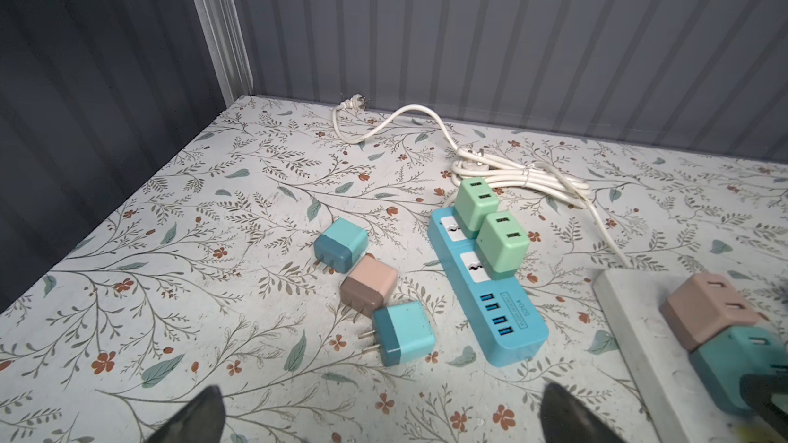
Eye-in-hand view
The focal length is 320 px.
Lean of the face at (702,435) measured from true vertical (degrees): 86
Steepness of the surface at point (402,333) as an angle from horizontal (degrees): 2
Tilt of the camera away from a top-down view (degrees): 45
